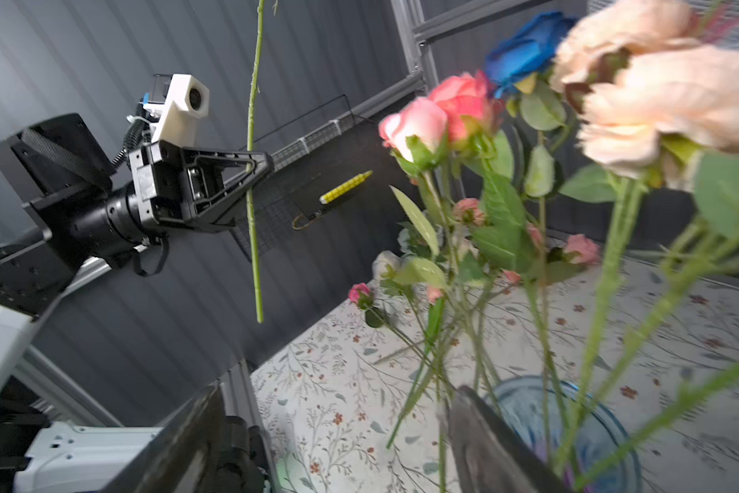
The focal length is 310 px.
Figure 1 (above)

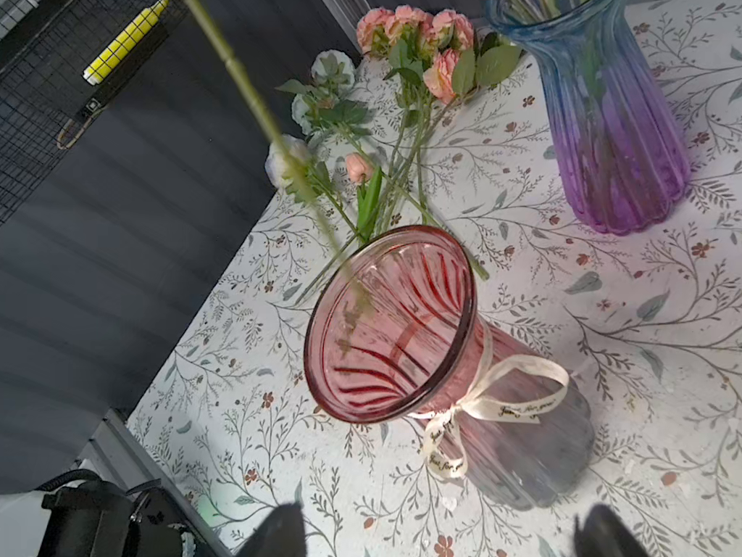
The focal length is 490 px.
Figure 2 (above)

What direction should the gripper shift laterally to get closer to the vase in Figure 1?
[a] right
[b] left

a

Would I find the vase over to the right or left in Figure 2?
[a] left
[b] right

b

